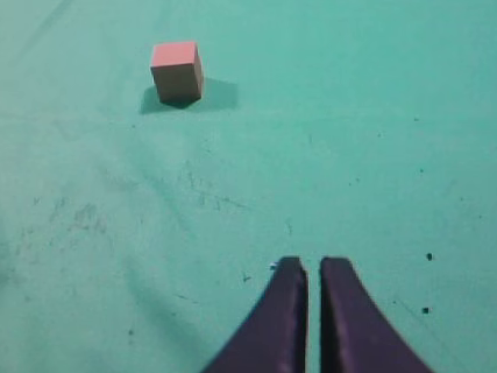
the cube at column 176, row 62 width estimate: 0.03 m
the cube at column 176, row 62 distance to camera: 0.39 m
